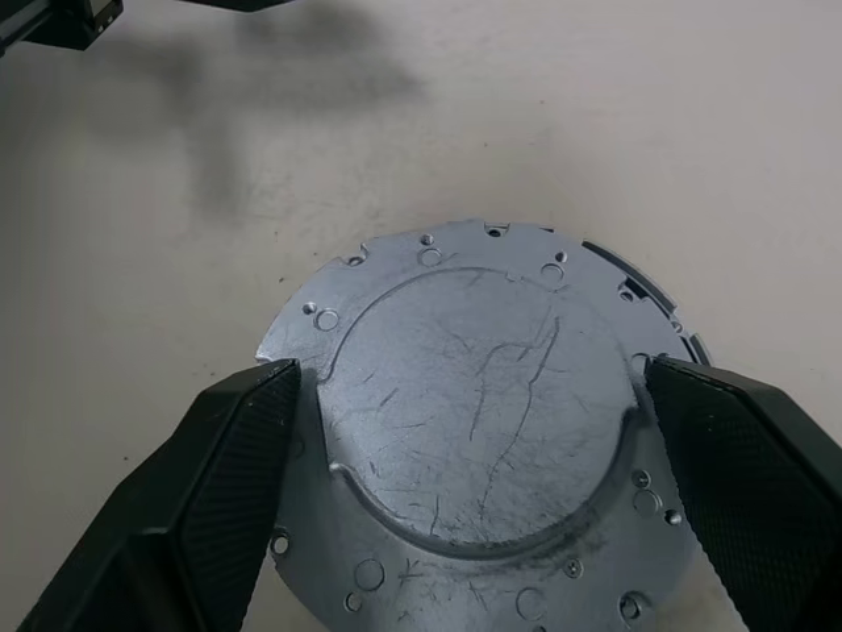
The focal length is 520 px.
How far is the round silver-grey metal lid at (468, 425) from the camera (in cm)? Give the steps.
True size: about 6.6 cm
Endpoints: (297, 425), (655, 425)
Size in pixels = 655 - 297 = 358 px
Distance = focal length * true size / size in pixels = 520 * 6.6 / 358 = 9.6 cm
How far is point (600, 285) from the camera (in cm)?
10.9
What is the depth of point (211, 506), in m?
0.061
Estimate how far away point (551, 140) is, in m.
0.166
